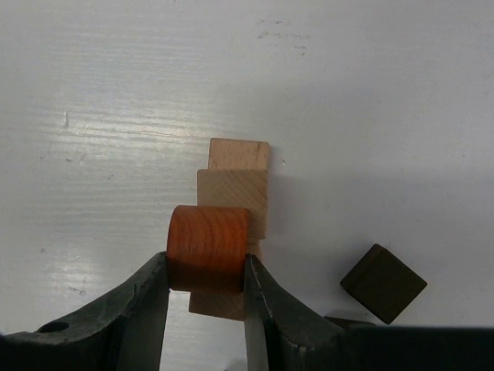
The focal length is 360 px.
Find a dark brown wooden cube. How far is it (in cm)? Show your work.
Pixel: (381, 282)
Edges: (358, 263), (407, 304)
Apparent span = √((407 − 358)² + (304 − 263)²) = 64 px
Real span ≈ 3.2 cm
Distance from the camera = focal length × real span ÷ apparent span = 360 × 3.2 ÷ 64 = 18.0 cm
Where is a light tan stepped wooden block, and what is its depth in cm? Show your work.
Pixel: (235, 188)
Edges: (198, 205), (267, 206)
Apparent span = √((267 − 198)² + (206 − 205)²) = 69 px
Real span ≈ 3.0 cm
Distance from the camera = focal length × real span ÷ apparent span = 360 × 3.0 ÷ 69 = 15.7 cm
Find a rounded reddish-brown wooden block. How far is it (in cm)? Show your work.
Pixel: (206, 239)
Edges: (204, 291), (209, 206)
Apparent span = √((209 − 204)² + (291 − 206)²) = 85 px
Real span ≈ 3.5 cm
Distance from the camera = focal length × real span ÷ apparent span = 360 × 3.5 ÷ 85 = 14.8 cm
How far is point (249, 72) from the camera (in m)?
0.190
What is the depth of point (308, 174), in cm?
19.4
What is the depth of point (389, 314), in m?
0.186
